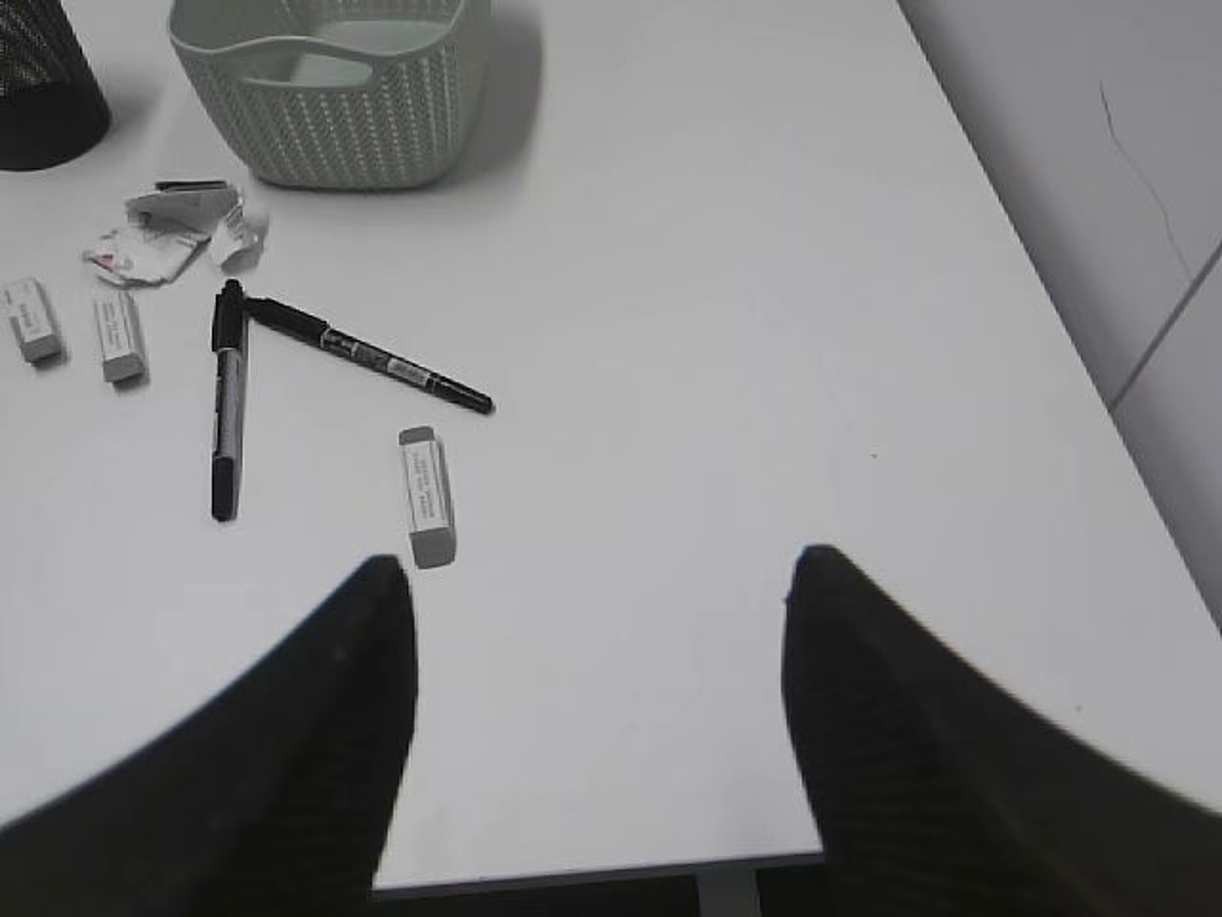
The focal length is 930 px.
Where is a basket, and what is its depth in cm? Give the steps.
Location: (329, 94)
Edge pixels: (199, 94), (478, 94)
Span in the image = 478 - 199 = 279 px
Actual span ≈ 14.1 cm
Distance from the camera = focal length · actual span / span in the image = 930 · 14.1 / 279 = 47.0 cm
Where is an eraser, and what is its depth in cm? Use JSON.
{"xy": [27, 306], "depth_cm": 45.8}
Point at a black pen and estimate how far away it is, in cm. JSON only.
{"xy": [270, 314], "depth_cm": 46.1}
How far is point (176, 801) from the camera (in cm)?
6.8
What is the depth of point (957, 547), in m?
0.387
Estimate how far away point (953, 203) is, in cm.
52.0
